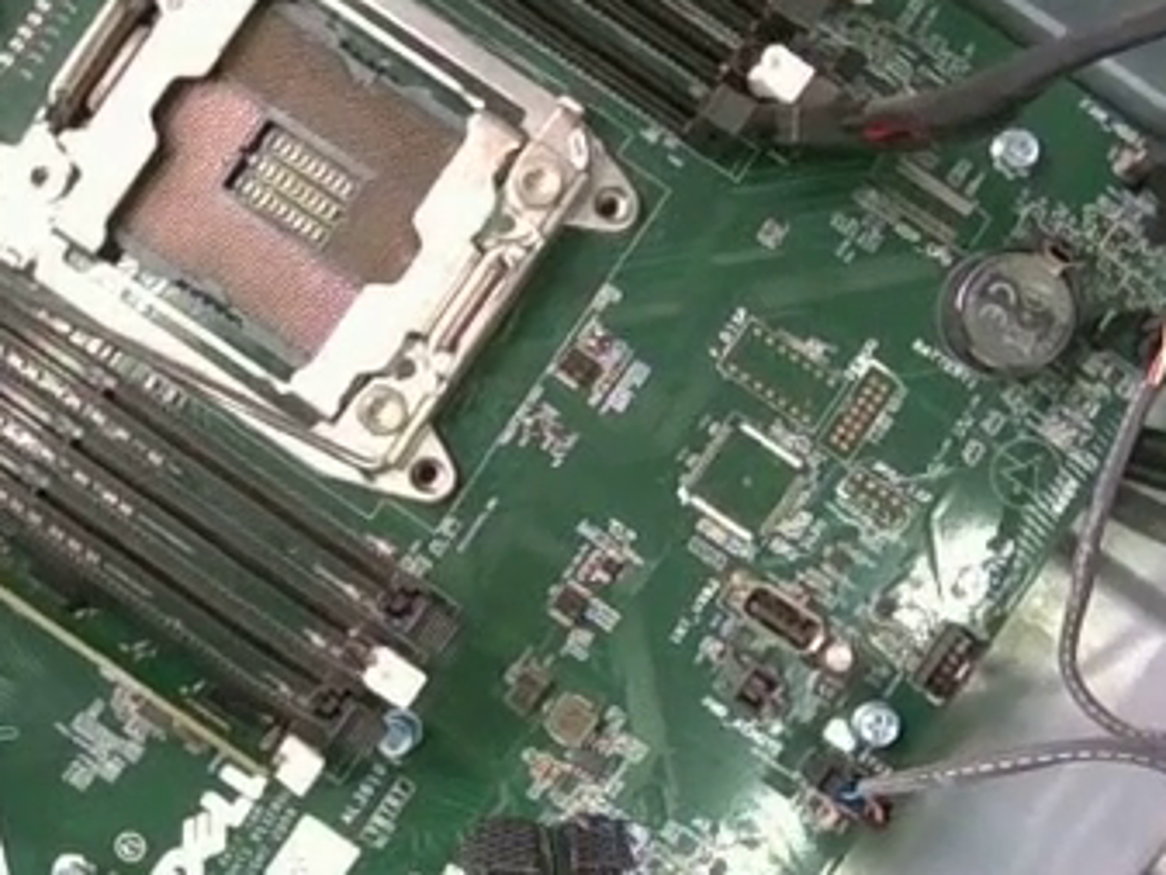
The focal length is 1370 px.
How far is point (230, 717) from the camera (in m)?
0.217
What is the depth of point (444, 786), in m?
0.236
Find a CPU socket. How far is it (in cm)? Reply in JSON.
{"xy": [281, 178], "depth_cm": 23.4}
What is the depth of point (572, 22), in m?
0.231
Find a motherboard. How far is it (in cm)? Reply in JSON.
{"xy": [143, 361], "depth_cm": 22.7}
